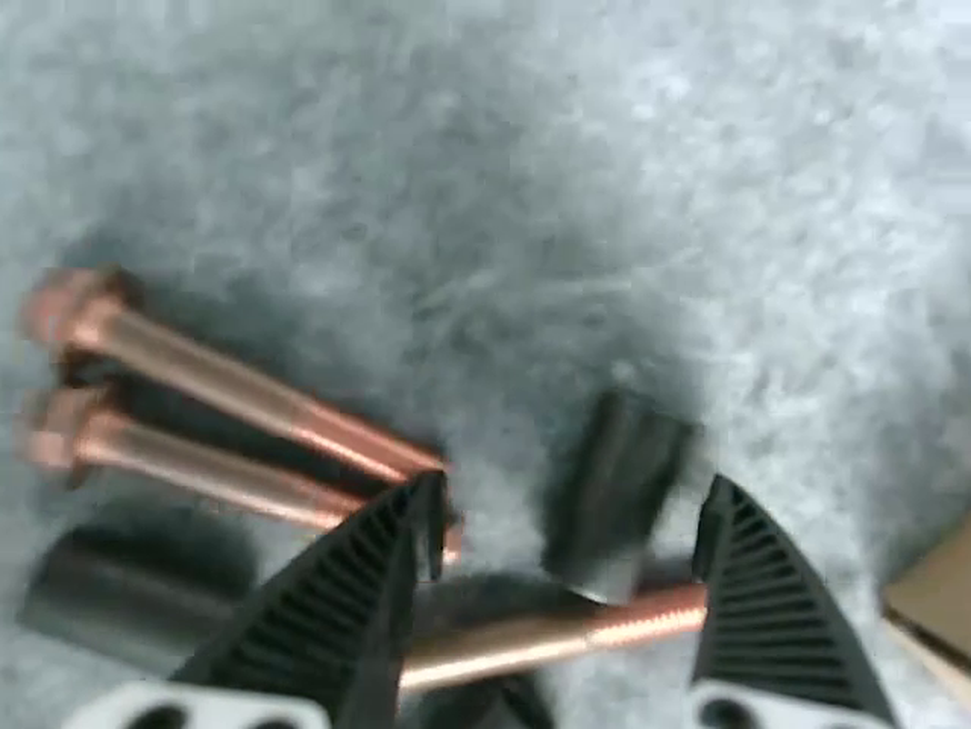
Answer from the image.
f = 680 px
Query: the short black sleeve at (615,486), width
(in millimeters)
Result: 17 mm.
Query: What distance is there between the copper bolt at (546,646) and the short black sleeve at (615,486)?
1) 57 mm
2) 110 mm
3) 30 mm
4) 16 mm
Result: 3
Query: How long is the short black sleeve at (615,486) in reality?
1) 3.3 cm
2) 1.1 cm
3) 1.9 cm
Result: 1
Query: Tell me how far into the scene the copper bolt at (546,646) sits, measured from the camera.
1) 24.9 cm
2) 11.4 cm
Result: 2
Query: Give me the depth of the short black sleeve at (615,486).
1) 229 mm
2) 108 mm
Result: 2
